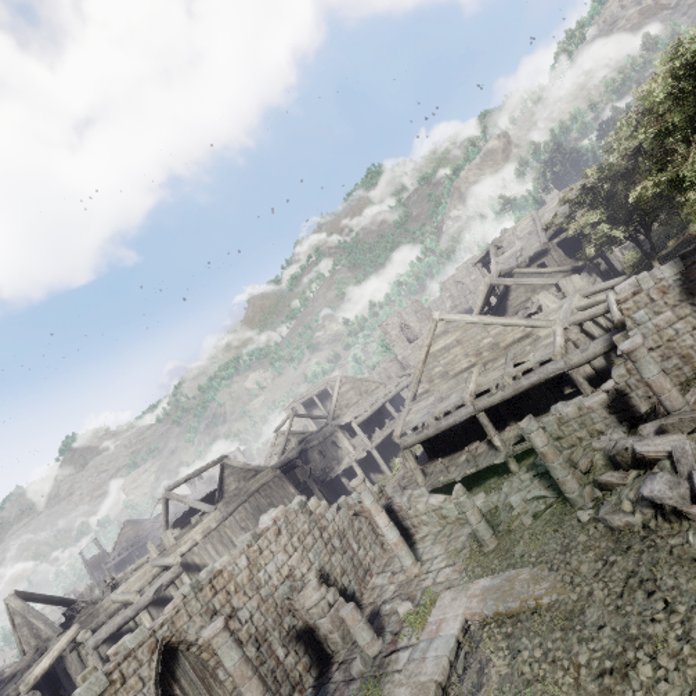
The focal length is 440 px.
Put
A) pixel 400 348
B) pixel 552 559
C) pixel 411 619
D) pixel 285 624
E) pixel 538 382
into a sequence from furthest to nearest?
pixel 400 348
pixel 538 382
pixel 285 624
pixel 411 619
pixel 552 559

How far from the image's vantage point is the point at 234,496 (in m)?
29.1

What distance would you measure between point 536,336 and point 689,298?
660 centimetres

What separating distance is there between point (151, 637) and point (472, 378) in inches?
574

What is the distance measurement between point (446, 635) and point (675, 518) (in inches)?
247

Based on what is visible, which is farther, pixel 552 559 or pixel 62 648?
pixel 62 648

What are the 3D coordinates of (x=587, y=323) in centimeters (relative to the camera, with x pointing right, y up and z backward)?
(1087, 112, -1950)

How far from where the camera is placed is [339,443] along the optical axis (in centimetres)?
3746

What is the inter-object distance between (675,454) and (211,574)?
527 inches

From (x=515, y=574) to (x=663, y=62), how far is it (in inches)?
571

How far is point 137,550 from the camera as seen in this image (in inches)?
2617

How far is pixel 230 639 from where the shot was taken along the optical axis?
1097 centimetres

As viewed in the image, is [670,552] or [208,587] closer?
[670,552]

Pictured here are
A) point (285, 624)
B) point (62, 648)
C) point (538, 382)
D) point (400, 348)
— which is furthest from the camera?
point (400, 348)

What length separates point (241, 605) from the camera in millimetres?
14191

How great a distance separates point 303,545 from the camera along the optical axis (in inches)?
658

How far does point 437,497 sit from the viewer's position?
18503 millimetres

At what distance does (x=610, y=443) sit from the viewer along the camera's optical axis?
41.9 feet

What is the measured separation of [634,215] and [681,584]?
77.9 feet

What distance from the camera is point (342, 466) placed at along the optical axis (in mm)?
35451

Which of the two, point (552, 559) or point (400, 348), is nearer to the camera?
point (552, 559)

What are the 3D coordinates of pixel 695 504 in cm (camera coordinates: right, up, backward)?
(728, -328, -900)

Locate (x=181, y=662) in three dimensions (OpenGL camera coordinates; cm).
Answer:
(-453, -864, -1268)
